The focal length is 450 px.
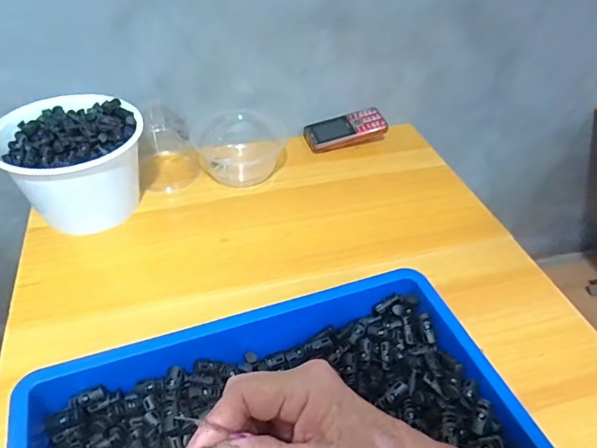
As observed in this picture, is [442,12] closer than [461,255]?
No

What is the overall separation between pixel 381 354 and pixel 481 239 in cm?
25.1

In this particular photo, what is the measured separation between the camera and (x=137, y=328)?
462 millimetres

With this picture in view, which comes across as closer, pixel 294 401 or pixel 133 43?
pixel 294 401

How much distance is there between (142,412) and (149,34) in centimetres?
45.2

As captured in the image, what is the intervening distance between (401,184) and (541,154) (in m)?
0.50

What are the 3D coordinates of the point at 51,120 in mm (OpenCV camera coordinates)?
(-305, -128, 554)

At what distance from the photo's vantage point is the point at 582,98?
890 mm

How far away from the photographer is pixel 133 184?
0.59 metres

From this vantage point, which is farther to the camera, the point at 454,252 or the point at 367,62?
the point at 367,62

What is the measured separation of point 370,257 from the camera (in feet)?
1.83

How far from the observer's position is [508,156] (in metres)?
0.95

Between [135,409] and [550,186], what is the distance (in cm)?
104.7

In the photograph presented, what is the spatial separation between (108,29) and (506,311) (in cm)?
58.6

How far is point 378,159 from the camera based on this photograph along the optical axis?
2.370ft

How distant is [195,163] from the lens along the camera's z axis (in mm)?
685

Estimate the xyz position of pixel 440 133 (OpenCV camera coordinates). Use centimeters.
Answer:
(27.2, -17.3, 85.9)

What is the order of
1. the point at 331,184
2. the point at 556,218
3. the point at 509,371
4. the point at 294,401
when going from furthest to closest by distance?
the point at 556,218 → the point at 331,184 → the point at 509,371 → the point at 294,401

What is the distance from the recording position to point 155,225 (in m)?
0.58

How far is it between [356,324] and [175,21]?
44.0 centimetres

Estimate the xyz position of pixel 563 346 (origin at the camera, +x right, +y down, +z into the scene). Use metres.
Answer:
(0.279, 0.128, 0.473)

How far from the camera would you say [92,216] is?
1.821 ft

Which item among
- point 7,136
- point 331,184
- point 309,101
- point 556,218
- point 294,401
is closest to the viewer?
point 294,401
